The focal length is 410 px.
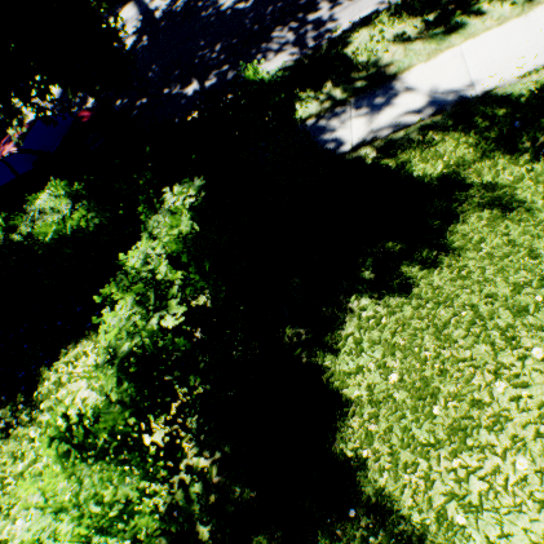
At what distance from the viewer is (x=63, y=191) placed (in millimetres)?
7126

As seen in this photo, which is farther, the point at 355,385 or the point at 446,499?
the point at 355,385

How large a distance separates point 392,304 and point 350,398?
1045 millimetres

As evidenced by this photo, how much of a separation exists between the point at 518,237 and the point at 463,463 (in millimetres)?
2142

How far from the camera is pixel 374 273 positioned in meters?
4.58

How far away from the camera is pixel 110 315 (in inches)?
171

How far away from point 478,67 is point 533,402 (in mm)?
4457

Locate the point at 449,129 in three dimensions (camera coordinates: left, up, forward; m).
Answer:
(-2.29, 1.82, 5.04)

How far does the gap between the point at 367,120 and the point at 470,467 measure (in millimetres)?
4871

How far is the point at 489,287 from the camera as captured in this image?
11.8 feet

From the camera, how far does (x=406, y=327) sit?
3902 mm

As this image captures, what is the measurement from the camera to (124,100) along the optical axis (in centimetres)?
1321

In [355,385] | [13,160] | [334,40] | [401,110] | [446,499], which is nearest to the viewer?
[446,499]

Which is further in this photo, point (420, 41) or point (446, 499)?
point (420, 41)

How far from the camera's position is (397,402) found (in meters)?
3.55

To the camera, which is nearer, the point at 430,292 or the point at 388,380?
the point at 388,380

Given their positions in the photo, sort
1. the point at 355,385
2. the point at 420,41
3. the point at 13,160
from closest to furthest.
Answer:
the point at 355,385 < the point at 420,41 < the point at 13,160

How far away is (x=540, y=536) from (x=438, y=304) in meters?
1.97

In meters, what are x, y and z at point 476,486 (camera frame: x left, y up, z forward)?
(-1.52, -1.59, 2.88)

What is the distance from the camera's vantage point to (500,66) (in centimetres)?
500

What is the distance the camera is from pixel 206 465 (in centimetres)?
449

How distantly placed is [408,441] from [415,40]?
592 centimetres

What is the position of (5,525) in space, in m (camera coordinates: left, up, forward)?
(3.41, -3.31, 5.93)
